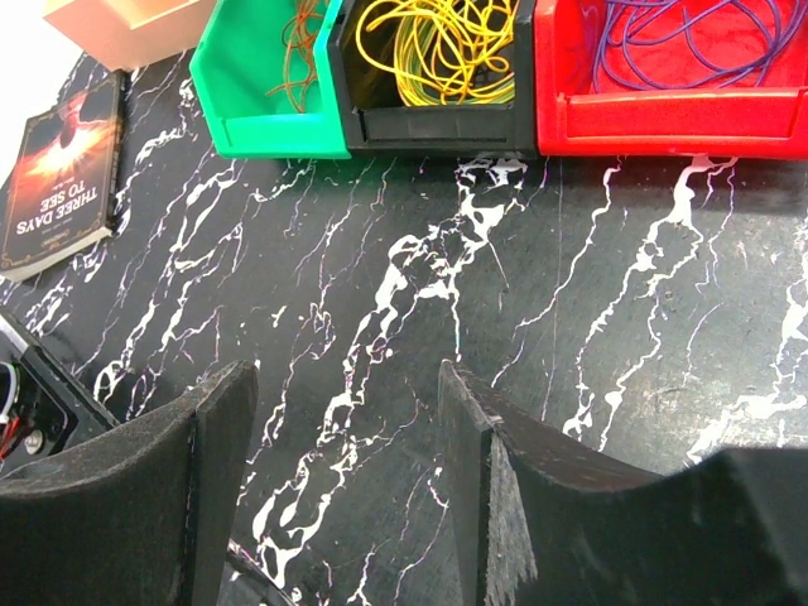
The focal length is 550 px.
Would you say the yellow coil at pixel (x=432, y=59) is less than 10 centimeters from the gripper's fingertips? Return a boolean.
Answer: False
Would you say the black bin at pixel (x=388, y=126) is less than 9 centimeters from the gripper's fingertips? Return a boolean.
Answer: False
Would you say the green bin at pixel (x=261, y=129) is less than 10 centimeters from the gripper's fingertips? Return a boolean.
Answer: False
Would you say the red bin at pixel (x=778, y=119) is less than 43 centimeters from the gripper's fingertips? Return a boolean.
Answer: True
